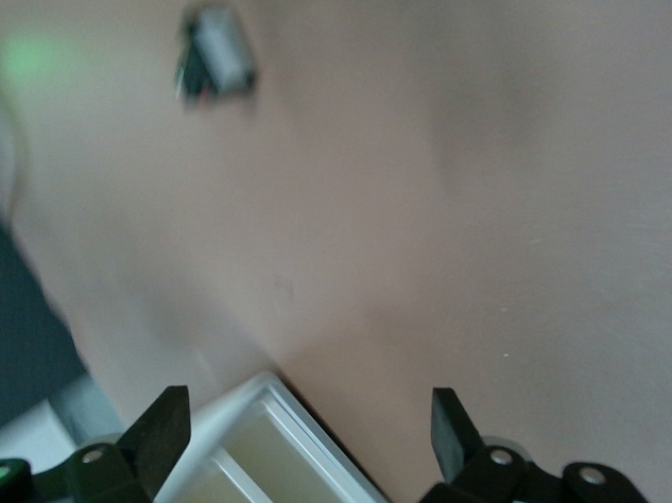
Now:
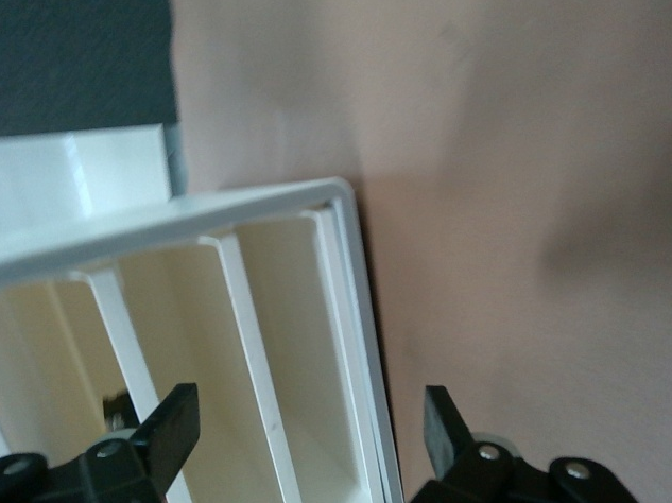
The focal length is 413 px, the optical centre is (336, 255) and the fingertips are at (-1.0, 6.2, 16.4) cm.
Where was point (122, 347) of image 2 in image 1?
out of view
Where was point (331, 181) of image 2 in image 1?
[259, 376]
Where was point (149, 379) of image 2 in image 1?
out of view
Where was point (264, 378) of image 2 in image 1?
out of view
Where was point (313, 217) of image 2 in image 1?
[260, 404]
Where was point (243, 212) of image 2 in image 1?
[221, 431]
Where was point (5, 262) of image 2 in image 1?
out of view
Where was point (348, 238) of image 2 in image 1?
[289, 405]
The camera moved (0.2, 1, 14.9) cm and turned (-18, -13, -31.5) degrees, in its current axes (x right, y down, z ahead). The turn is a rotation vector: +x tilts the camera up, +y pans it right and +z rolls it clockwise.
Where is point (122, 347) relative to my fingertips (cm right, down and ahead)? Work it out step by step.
Same point in image 1: out of view, so can't triangulate
Depth ≈ 21.4 cm
Right of the camera = (x − centre x) × depth / focal length = (122 − 336) × 21.4 / 413 = -11.1 cm
Down from the camera = (y − centre y) × depth / focal length = (347 − 255) × 21.4 / 413 = 4.8 cm
From the fingertips = (right, down, depth) − fingertips = (-11.1, 4.8, 21.4) − (-1.0, 6.2, 16.4) = (-10.1, -1.4, 5.0) cm
Between the fingers? no
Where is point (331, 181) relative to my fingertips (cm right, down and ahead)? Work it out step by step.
Same point in image 1: (259, 376)
Lens distortion: small
Corrected for the turn = (259, 376) rotated by (18, 13, 31.5) degrees = (336, 217)
Parallax in y = 217 − 181 = 36 px
Pixels from centre = 217 − 255 = -38 px
Depth = (focal length × move down − pixels from centre × move ahead) / parallax = (413 × 1 − (-38) × 14.9) / 36 = (413 − (-566.2)) / 36 = 979.2 / 36 = 27.2 cm
Right of the camera = (x − centre x) × depth / focal length = (331 − 336) × 27.2 / 413 = -0.3 cm
Down from the camera = (y − centre y) × depth / focal length = (181 − 255) × 27.2 / 413 = -4.9 cm
From the fingertips = (right, down, depth) − fingertips = (-0.3, -4.9, 27.2) − (-1.0, 6.2, 16.4) = (0.7, -11.1, 10.8) cm
Between the fingers? no
